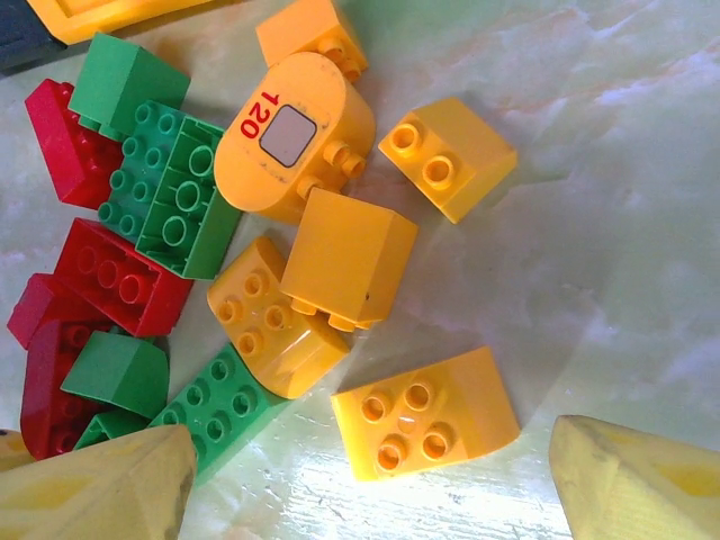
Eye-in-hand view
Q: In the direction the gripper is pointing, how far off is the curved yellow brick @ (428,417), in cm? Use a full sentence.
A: The forward offset of the curved yellow brick @ (428,417) from the gripper's fingertips along the tool axis is 4.0 cm.
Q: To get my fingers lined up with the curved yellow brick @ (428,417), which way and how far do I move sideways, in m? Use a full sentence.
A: Measured left/right from the fingertips, the curved yellow brick @ (428,417) sits 0.019 m right.
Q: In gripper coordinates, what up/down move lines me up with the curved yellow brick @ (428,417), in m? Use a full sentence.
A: In the gripper's frame, the vertical correction needed to align with the curved yellow brick @ (428,417) is 0.031 m down.
